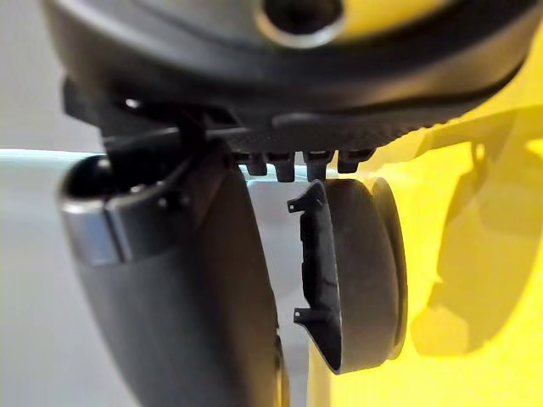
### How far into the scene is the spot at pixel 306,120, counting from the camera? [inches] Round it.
2

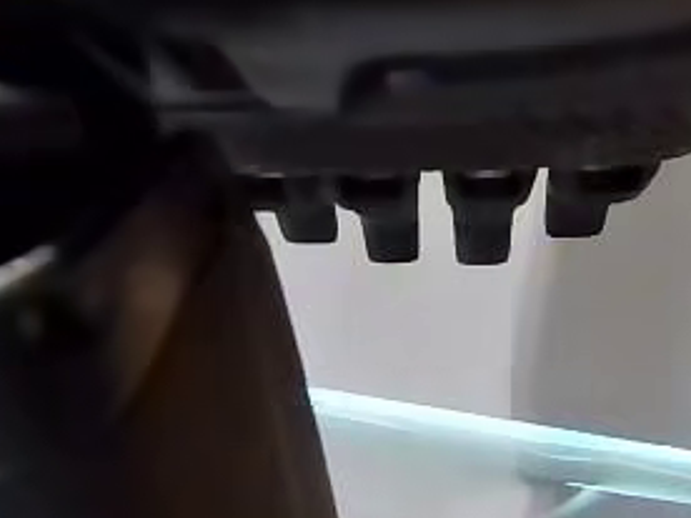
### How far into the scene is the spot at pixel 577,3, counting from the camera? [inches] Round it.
2

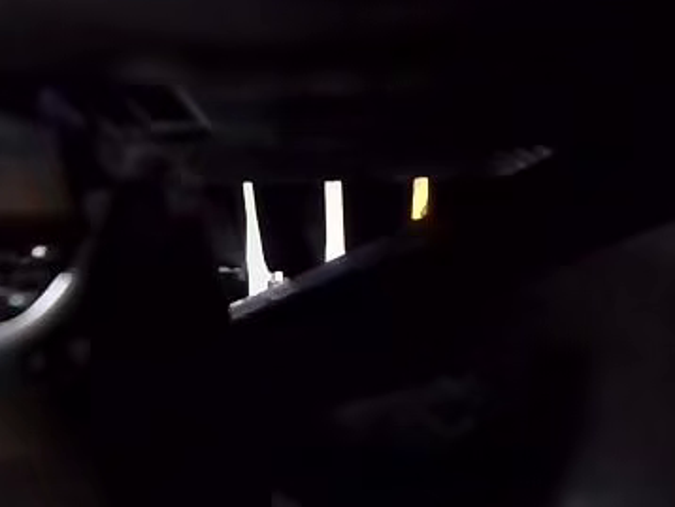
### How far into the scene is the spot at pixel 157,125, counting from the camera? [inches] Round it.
2

